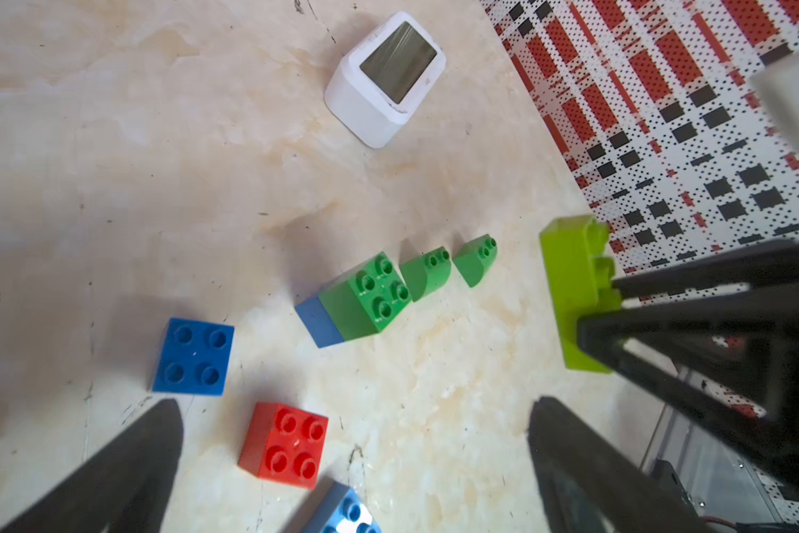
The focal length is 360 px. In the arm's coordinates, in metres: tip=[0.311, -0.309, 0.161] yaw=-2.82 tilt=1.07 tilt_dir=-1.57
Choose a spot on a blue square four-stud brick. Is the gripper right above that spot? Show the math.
Blue square four-stud brick: at (196, 356)
Spot straight below the gripper: (227, 426)
Offset right in the image ~ -0.029 m
Offset up in the image ~ 0.028 m
Image right, in the arm's axes = (cos(yaw), sin(yaw)) = (cos(-2.82), sin(-2.82)) = (-0.949, -0.316)
Image up, in the arm's axes = (-sin(yaw), cos(yaw)) = (0.316, -0.949)
Move = offset right * image right + offset up * image up = -0.029 * (-0.949, -0.316) + 0.028 * (0.316, -0.949) = (0.036, -0.017) m
Goal = tip + move = (0.311, -0.309) + (0.036, -0.017) = (0.347, -0.326) m
Distance to move = sqrt(0.036**2 + (-0.017)**2) = 0.040 m
Lined up (within 0.02 m)? 0.040 >= 0.02, so no
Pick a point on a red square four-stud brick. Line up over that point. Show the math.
Red square four-stud brick: at (284, 443)
Spot straight below the gripper: (227, 426)
Offset right in the image ~ 0.022 m
Offset up in the image ~ -0.008 m
Image right, in the arm's axes = (cos(yaw), sin(yaw)) = (cos(-2.82), sin(-2.82)) = (-0.949, -0.316)
Image up, in the arm's axes = (-sin(yaw), cos(yaw)) = (0.316, -0.949)
Move = offset right * image right + offset up * image up = 0.022 * (-0.949, -0.316) + (-0.008) * (0.316, -0.949) = (-0.023, 0.001) m
Goal = tip + move = (0.311, -0.309) + (-0.023, 0.001) = (0.288, -0.308) m
Distance to move = sqrt((-0.023)**2 + 0.001**2) = 0.023 m
Lined up before moving (within 0.02 m)? 0.023 >= 0.02, so no
